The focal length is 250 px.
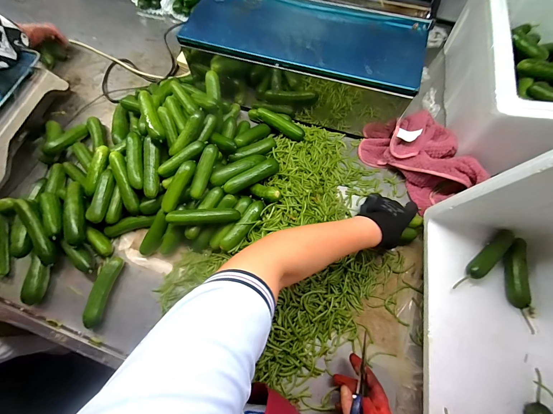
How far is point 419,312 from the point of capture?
1.544 ft

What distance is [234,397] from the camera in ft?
0.589

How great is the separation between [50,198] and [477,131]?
0.846 metres

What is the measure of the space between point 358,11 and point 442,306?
0.608 m

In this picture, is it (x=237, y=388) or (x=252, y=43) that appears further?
(x=252, y=43)

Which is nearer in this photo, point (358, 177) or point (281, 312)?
point (281, 312)

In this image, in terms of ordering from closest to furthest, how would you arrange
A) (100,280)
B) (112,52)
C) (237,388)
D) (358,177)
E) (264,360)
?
(237,388) < (264,360) < (100,280) < (358,177) < (112,52)

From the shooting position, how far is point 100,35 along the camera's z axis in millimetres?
772

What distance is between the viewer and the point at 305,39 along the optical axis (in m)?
0.514

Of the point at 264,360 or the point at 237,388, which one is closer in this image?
the point at 237,388

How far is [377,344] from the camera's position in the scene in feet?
1.501

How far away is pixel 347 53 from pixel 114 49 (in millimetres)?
674

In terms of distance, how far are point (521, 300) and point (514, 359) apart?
3.68 inches

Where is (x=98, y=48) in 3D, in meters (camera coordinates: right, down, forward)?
(-0.508, -0.453, 0.725)

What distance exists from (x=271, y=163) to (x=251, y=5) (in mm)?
348

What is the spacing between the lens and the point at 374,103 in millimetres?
635

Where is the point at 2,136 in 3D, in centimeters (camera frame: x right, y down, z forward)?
(-58.4, -14.9, 54.1)

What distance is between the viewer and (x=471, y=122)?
501mm

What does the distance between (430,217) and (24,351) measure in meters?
0.963

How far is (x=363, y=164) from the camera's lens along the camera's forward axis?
23.11 inches

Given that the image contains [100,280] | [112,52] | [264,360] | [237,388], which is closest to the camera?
[237,388]

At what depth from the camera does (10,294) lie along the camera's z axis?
51.2cm

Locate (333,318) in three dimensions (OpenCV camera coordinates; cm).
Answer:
(10.3, 20.2, 46.1)
